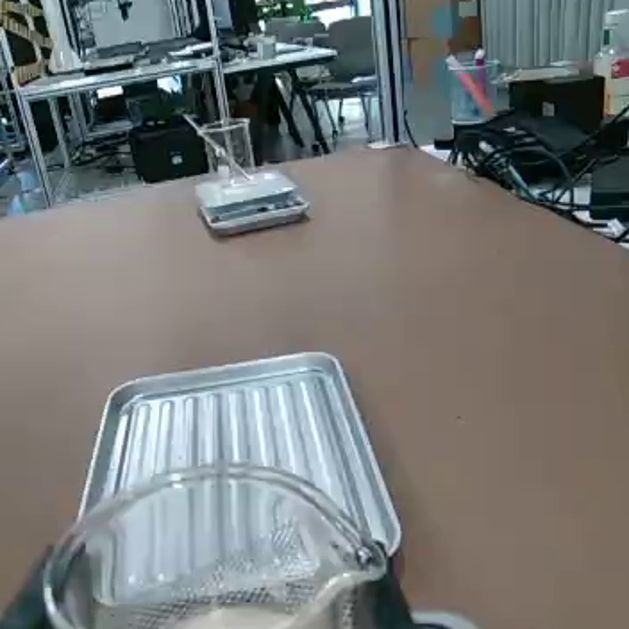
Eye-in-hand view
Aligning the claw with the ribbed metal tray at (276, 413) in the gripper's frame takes 2.0 cm right and 6.3 cm down.
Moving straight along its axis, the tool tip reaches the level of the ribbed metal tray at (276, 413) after 38.0 cm.
